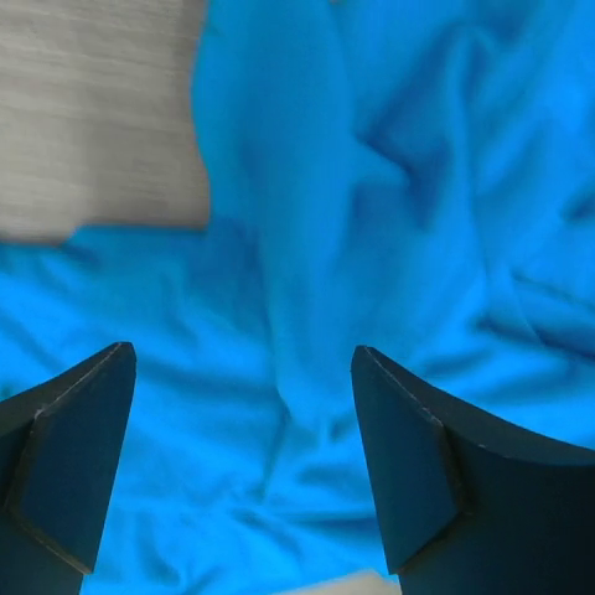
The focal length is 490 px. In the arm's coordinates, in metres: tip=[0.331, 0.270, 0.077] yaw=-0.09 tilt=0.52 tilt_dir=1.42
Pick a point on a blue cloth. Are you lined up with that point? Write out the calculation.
Blue cloth: at (425, 166)
Going straight down, the gripper lands at: (239, 295)
Gap right in the image ~ 0.070 m
Gap up in the image ~ 0.051 m
Image right, in the arm's axes = (cos(yaw), sin(yaw)) = (cos(-0.09), sin(-0.09)) = (0.996, -0.090)
Image up, in the arm's axes = (-sin(yaw), cos(yaw)) = (0.090, 0.996)
Move = gap right * image right + gap up * image up = 0.070 * (0.996, -0.090) + 0.051 * (0.090, 0.996) = (0.074, 0.044) m
New position = tip + move = (0.331, 0.270) + (0.074, 0.044) = (0.405, 0.314) m
Length of the move = sqrt(0.074**2 + 0.044**2) = 0.086 m
Lined up (within 0.02 m)? 0.086 >= 0.02, so no
